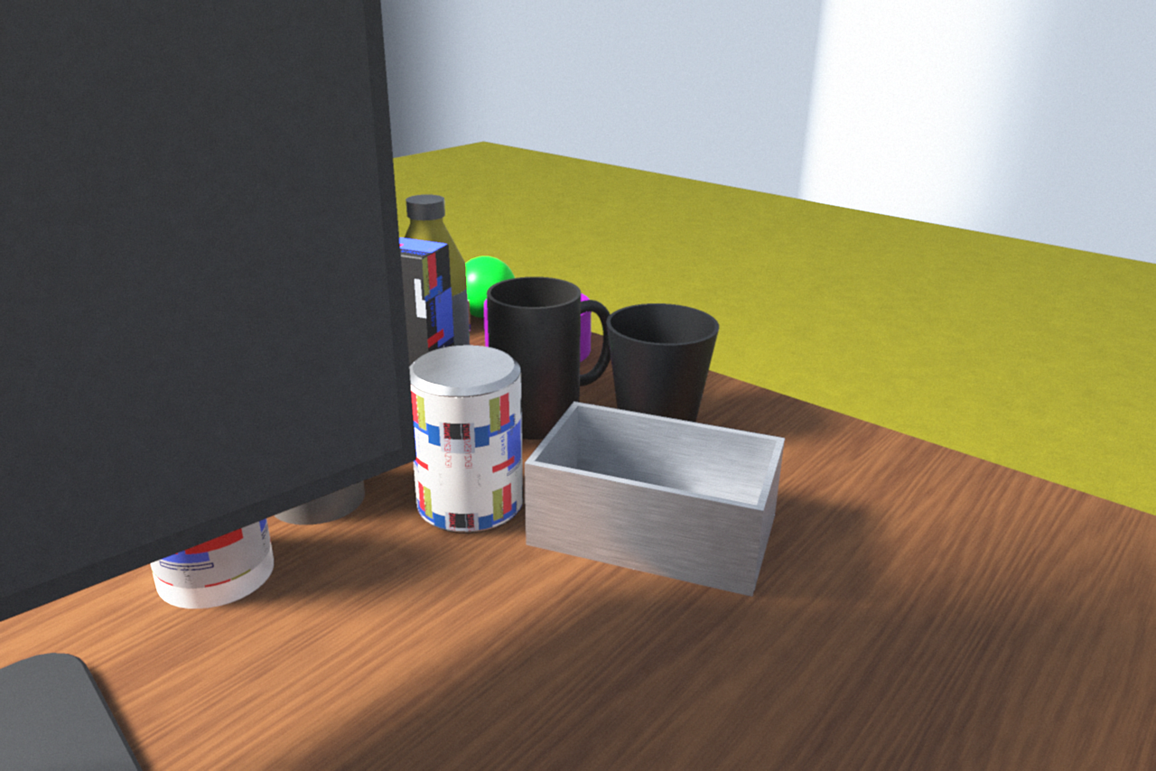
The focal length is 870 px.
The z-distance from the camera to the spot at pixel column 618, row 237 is 449 cm.
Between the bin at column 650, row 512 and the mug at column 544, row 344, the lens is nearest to the bin.
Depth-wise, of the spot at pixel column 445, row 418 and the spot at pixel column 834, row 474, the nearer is the spot at pixel column 445, row 418.
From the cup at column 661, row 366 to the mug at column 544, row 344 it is 9 cm.
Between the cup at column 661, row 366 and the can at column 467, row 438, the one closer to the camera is the can.
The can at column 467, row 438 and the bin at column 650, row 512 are 12 cm apart.
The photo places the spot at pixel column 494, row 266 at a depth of 91 cm.
